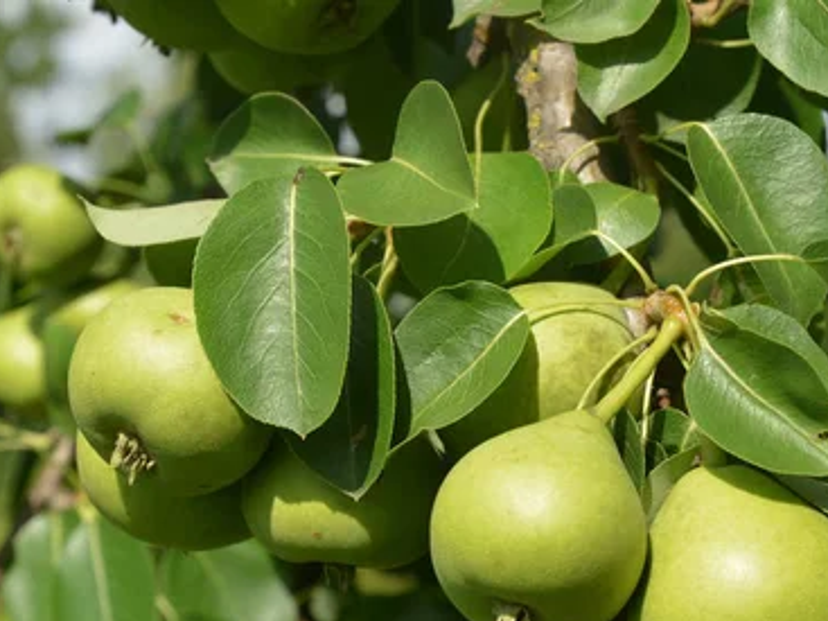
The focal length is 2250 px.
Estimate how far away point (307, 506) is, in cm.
58.7
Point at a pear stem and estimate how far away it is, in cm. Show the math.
Location: (639, 369)
Edges: (601, 418), (682, 319)
Apparent size = √((682 − 601)² + (418 − 319)²) = 128 px
Physical size ≈ 3.4 cm
Depth = focal length × physical size / apparent size = 2250 × 3.4 / 128 = 59.8 cm
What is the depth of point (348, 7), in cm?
70.5
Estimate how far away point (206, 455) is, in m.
0.586
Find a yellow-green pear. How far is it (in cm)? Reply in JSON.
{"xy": [750, 595], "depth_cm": 54.8}
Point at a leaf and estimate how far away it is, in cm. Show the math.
Location: (278, 299)
Edges: (274, 179), (280, 425)
Apparent size = √((280 − 274)² + (425 − 179)²) = 246 px
Physical size ≈ 6.3 cm
Depth = focal length × physical size / apparent size = 2250 × 6.3 / 246 = 57.6 cm
